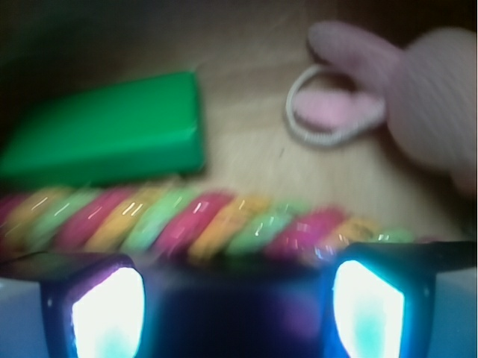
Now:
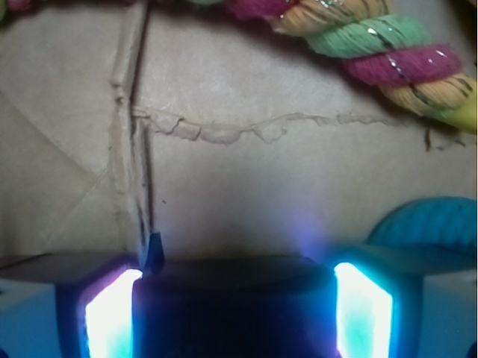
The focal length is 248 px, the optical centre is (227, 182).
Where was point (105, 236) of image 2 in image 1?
out of view
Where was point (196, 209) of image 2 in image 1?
out of view
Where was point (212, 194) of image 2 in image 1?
out of view
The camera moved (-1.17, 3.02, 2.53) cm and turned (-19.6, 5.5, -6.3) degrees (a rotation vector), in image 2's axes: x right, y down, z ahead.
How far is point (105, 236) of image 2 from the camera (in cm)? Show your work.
In image 1: out of view, so can't triangulate
Estimated depth ≈ 7.9 cm
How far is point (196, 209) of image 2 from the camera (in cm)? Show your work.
In image 1: out of view, so can't triangulate
Estimated depth ≈ 7.9 cm
